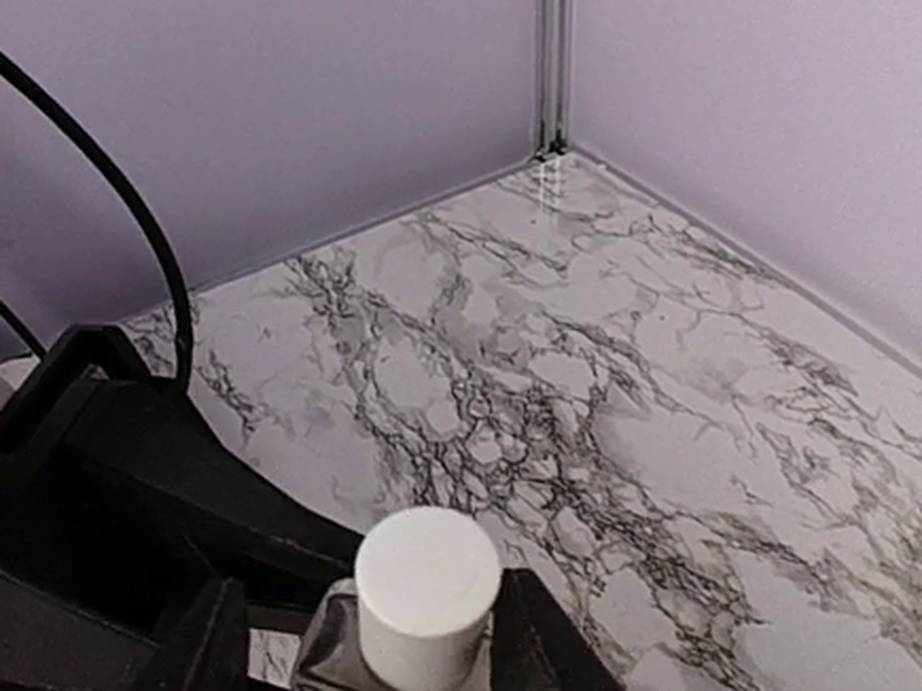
In 3D, how far are the fingertips from the white cylindrical cap, in cm? Answer: About 2.9 centimeters.
